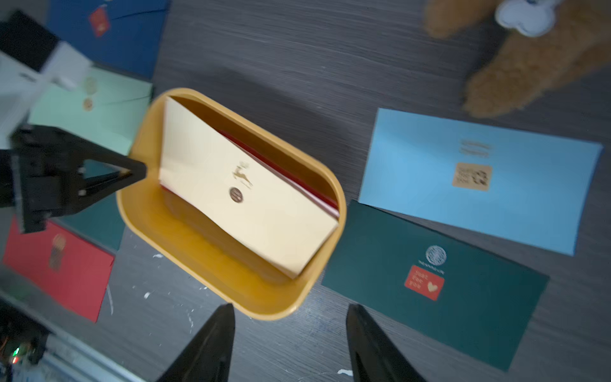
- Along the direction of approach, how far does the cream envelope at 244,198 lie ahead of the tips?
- 0.150 m.
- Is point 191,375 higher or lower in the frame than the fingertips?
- Lower.
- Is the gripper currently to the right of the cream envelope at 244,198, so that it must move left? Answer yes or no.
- Yes.
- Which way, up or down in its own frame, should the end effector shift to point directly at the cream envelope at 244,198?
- Down.
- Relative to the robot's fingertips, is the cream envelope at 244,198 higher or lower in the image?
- Higher.
